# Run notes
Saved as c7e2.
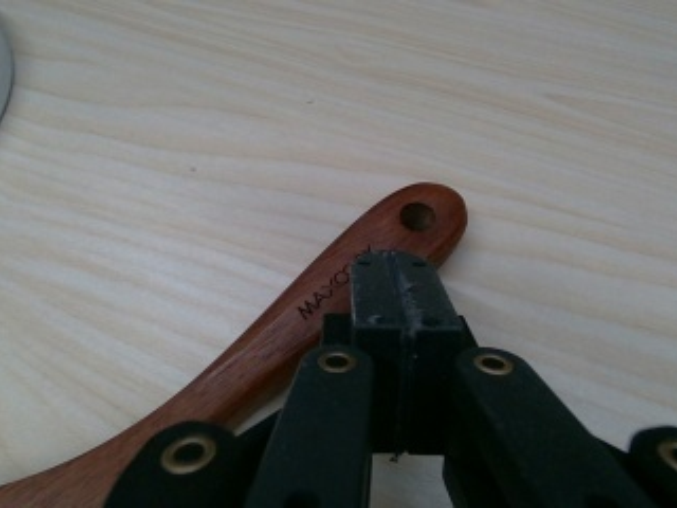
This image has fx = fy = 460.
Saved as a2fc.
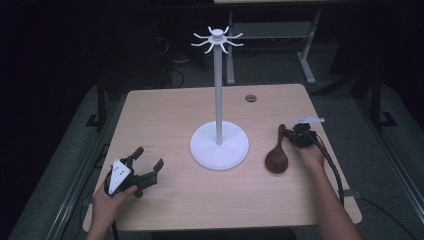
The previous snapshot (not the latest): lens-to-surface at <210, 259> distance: 130 mm
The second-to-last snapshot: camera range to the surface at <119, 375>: 111 mm
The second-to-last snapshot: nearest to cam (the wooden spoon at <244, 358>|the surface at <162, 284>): the wooden spoon at <244, 358>
